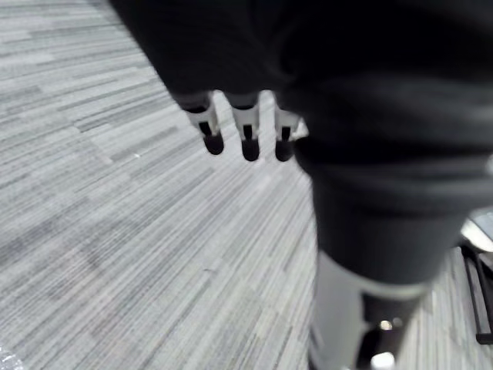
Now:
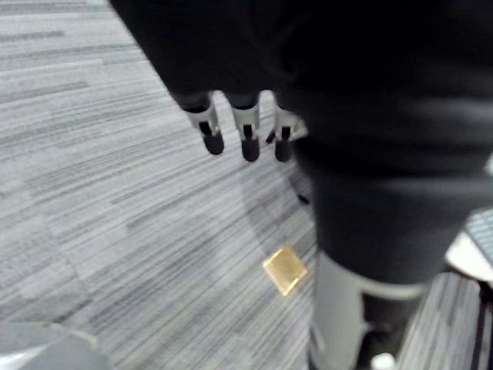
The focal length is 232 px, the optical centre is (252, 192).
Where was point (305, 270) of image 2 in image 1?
hidden
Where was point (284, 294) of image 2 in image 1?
hidden
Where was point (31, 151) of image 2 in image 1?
[81, 221]
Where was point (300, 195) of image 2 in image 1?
hidden
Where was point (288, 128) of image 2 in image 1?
on the gripper
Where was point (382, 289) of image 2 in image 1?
on the gripper
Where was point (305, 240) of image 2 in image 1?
hidden
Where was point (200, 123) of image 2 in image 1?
on the gripper
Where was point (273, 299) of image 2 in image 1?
hidden
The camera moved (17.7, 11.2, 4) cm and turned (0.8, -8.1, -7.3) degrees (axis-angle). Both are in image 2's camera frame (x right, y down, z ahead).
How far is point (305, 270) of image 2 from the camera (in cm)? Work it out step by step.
Same point in image 1: hidden, so can't triangulate
Depth by eye ≈ 66.6 cm
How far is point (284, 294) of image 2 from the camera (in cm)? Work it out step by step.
Same point in image 1: hidden, so can't triangulate
Depth by eye ≈ 61.1 cm
